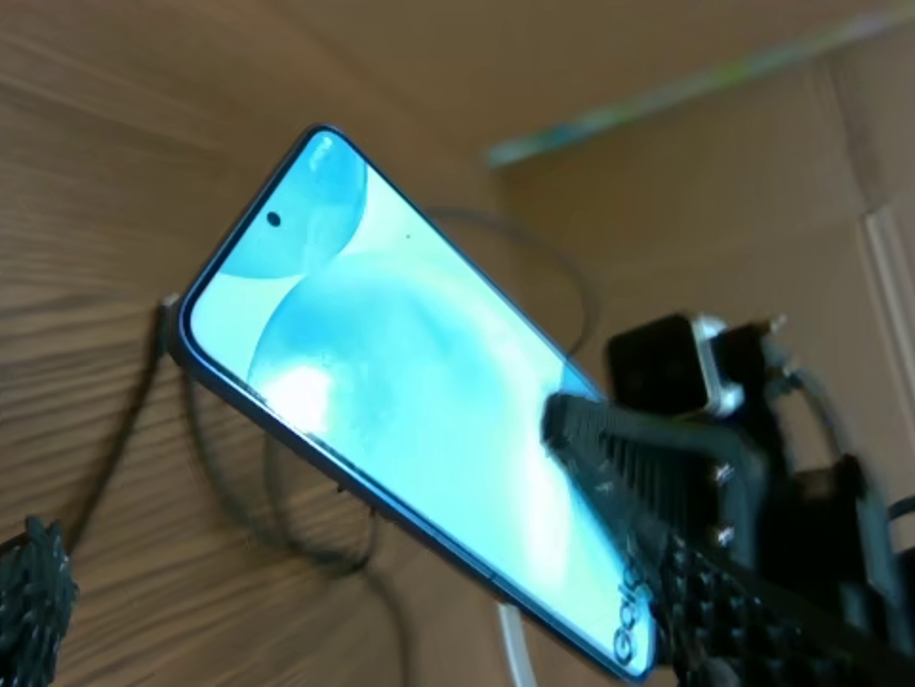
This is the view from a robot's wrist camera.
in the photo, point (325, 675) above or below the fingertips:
Below.
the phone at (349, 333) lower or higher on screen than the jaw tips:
Higher.
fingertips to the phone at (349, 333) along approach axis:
6 centimetres.
